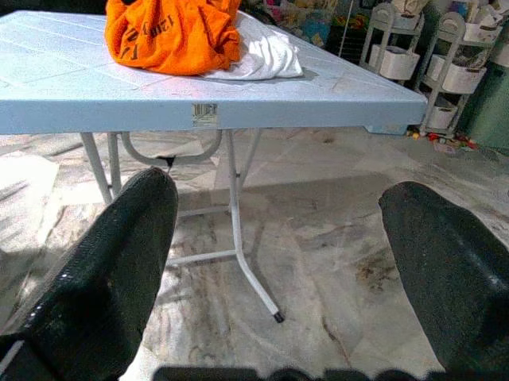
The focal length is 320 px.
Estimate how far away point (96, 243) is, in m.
0.06
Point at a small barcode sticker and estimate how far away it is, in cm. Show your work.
Position in the image: (203, 111)
Edges: (192, 115), (217, 115)
Size in pixels = 217 - 192 = 25 px
Physical size ≈ 3.2 cm
Depth = focal length * physical size / size in pixels = 320 * 3.2 / 25 = 41.0 cm
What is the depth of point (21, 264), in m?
1.05
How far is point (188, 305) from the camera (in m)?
0.99
